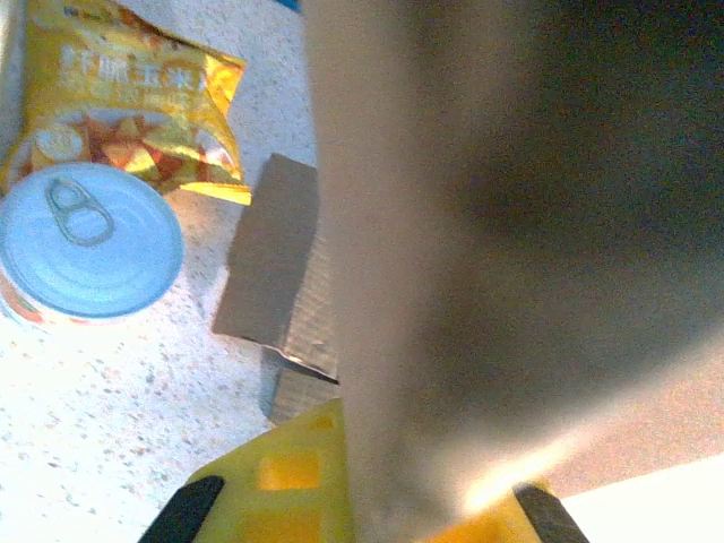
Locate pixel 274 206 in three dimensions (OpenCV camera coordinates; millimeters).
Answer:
(-67, -49, 338)

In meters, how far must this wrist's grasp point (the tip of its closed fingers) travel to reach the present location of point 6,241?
0.17

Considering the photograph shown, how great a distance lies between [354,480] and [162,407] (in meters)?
0.23

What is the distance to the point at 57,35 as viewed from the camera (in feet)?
0.83

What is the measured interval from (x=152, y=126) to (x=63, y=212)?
3.67 inches

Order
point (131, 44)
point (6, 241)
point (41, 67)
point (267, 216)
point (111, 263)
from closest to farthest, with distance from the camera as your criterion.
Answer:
point (6, 241), point (111, 263), point (41, 67), point (131, 44), point (267, 216)

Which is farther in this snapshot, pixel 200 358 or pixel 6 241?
pixel 200 358

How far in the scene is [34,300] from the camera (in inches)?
7.04

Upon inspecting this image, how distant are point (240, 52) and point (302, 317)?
0.23 meters

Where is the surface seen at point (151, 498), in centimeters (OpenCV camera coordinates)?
(-11.4, 12.3, 23.6)

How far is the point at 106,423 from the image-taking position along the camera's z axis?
0.765 feet

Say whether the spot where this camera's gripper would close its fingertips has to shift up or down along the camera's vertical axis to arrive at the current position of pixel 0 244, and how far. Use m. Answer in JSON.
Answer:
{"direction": "up", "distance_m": 0.045}

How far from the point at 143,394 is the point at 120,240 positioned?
9.5 cm

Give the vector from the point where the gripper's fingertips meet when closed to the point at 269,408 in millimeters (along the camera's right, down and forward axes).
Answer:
(-63, 58, 202)

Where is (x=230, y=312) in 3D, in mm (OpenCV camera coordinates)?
(-87, 28, 291)

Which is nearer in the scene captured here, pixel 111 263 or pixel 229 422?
pixel 111 263

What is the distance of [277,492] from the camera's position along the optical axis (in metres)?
0.06

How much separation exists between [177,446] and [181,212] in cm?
14.8

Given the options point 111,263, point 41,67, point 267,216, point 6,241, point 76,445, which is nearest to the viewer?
point 6,241

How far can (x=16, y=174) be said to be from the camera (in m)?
0.23

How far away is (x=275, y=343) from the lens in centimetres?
29.4

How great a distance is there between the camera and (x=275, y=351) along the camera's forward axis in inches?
12.26

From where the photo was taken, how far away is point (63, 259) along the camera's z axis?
7.46 inches

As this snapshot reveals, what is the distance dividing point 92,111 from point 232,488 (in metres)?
0.26

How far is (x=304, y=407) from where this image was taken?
30.8cm

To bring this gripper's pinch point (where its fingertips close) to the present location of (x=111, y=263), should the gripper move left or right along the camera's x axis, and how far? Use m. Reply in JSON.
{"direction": "left", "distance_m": 0.117}

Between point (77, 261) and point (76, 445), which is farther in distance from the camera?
point (76, 445)
